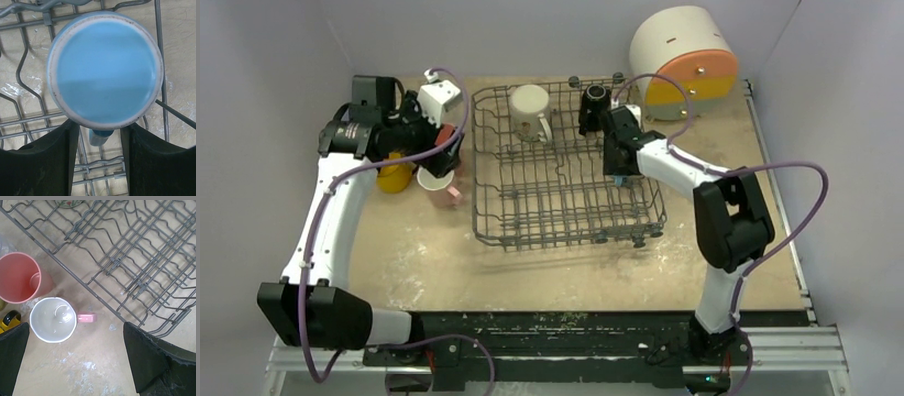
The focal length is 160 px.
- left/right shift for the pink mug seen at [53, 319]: left 0.07 m
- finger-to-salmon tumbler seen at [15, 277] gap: 0.24 m
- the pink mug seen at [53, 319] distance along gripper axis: 0.15 m
